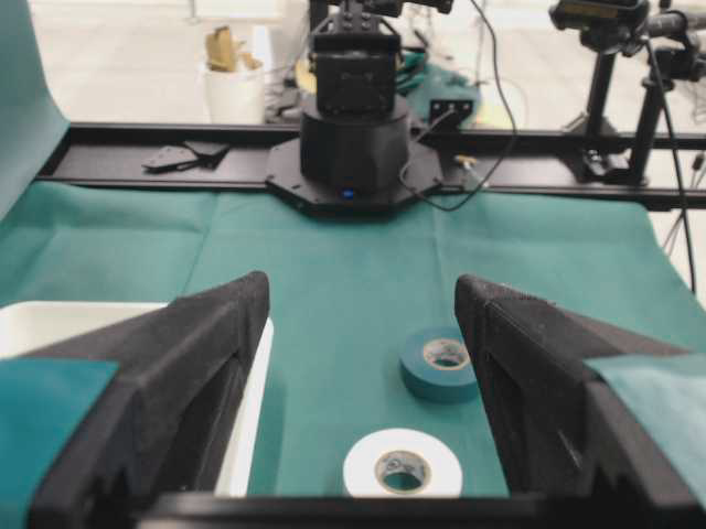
**Question:** Which of the spot at 52,22 or the spot at 66,149 is the shorter distance from the camera?
**Answer:** spot at 66,149

**Question:** Which of the spot at 156,235 or the spot at 82,161 is the shorter distance from the camera?
**Answer:** spot at 156,235

**Question:** Depth estimate for the spot at 654,213, please. In cm, please. Just the number.
**Answer:** 80.8

**Question:** Using depth, how far is the spot at 597,205 from the spot at 52,22? In cm, please. Just the number.
**Answer:** 405.5

**Question:** distance camera the spot at 597,205
In cm, please. Just the number.
**Answer:** 78.8

